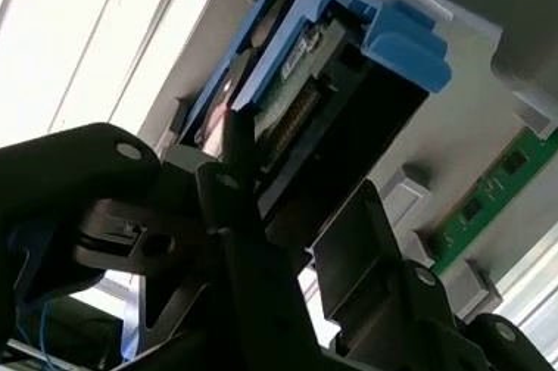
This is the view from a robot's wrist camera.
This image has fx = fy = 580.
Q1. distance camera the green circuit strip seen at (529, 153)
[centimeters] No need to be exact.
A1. Maybe 26 centimeters.

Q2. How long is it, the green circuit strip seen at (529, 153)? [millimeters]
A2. Looks like 75 millimeters.

